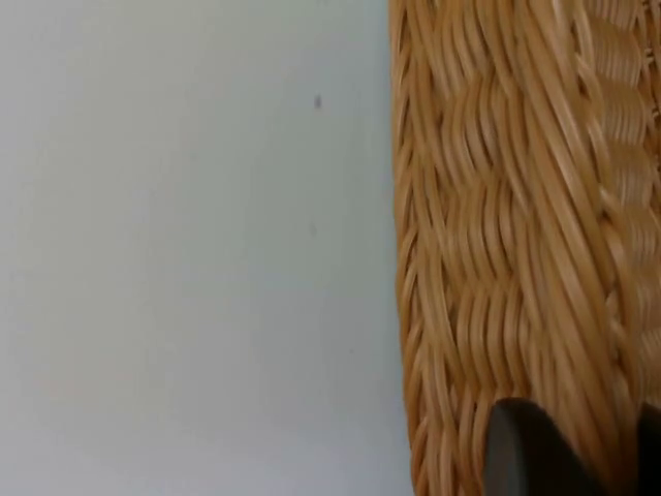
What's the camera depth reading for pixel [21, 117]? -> 20.1 centimetres
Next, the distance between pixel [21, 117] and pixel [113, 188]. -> 3.4 centimetres
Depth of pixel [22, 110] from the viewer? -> 20.1 centimetres
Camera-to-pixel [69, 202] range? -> 20.5 centimetres
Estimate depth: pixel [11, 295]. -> 19.5 centimetres
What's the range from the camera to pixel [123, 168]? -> 21.6 centimetres
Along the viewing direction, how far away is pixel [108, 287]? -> 20.9 centimetres
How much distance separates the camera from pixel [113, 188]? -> 21.3 centimetres
